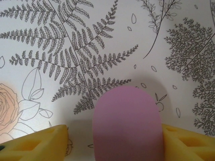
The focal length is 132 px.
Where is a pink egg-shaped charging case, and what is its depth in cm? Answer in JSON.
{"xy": [127, 123], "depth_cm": 7.5}
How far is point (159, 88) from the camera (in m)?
0.10
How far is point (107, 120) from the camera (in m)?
0.08
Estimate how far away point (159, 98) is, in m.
0.10
